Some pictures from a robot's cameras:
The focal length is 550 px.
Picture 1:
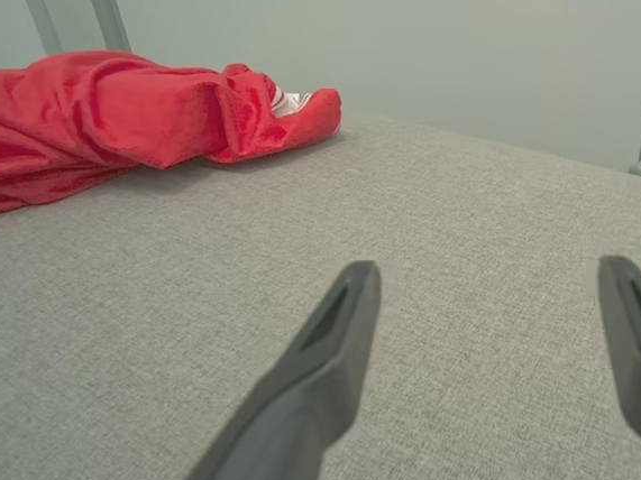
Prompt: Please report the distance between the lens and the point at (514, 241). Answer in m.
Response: 0.299 m

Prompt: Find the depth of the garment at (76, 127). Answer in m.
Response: 0.400 m

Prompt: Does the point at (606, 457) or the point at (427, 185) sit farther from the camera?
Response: the point at (427, 185)

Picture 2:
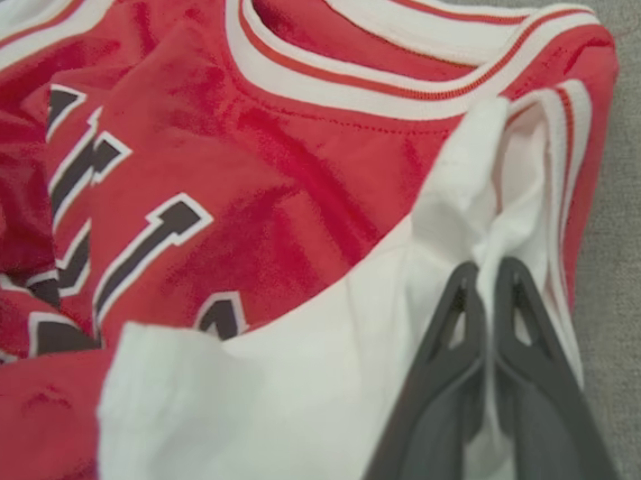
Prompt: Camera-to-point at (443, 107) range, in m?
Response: 0.158 m

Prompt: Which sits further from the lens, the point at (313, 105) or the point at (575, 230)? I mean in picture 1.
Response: the point at (313, 105)

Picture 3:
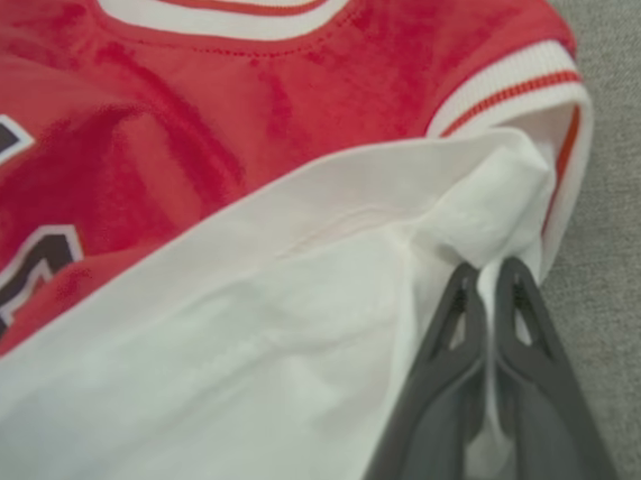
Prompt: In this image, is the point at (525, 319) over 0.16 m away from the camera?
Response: nope

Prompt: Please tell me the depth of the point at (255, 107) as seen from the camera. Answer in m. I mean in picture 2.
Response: 0.183 m

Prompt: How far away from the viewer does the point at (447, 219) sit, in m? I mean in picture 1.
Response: 0.327 m

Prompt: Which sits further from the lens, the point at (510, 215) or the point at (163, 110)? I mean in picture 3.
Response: the point at (163, 110)

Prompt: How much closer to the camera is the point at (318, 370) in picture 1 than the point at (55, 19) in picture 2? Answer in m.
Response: 0.156 m

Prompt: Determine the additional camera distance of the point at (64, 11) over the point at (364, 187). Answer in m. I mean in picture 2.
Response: 0.083 m

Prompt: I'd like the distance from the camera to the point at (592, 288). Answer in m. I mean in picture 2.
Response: 0.123 m

